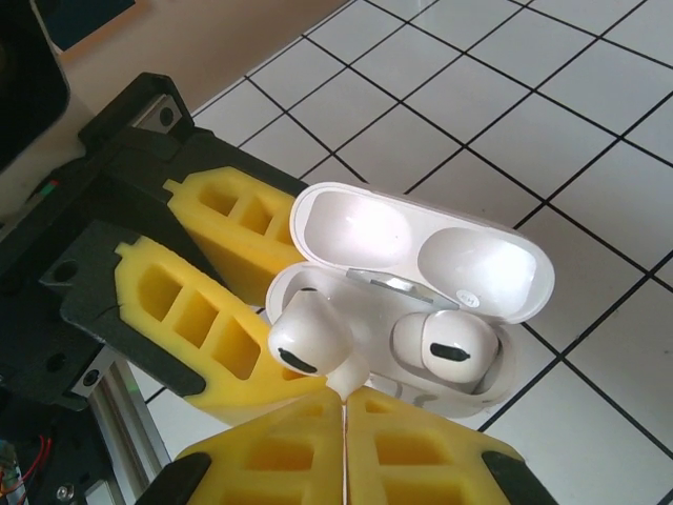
### If a box is put right beside the lid on its left-hand side in the picture, is it horizontally closer to the earbud at (454, 344) than the lid is?
1) yes
2) no
2) no

### If a waterline drawn on the image rose steadily from its bottom edge, which of the earbud at (454, 344) or the lid would it reach last?
1) the lid
2) the earbud
1) the lid

### Would a person facing the camera see the lid to the right of the earbud at (454, 344)?
1) no
2) yes
2) yes

